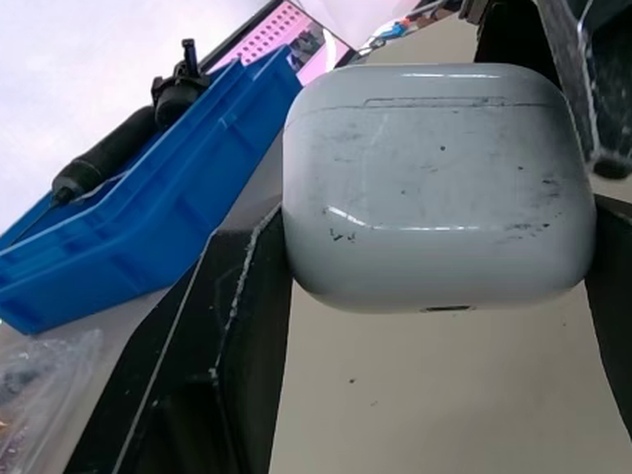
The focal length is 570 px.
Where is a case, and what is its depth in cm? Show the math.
Position in the image: (438, 184)
Endpoints: (283, 193), (588, 180)
Span in pixels = sqrt((588 - 283)^2 + (193 - 180)^2) = 305 px
Actual span: about 4.8 cm
Distance from the camera = focal length * actual span / span in pixels = 570 * 4.8 / 305 = 9.0 cm
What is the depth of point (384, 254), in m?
0.081
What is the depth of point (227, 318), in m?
0.067
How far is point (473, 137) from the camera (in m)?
0.089
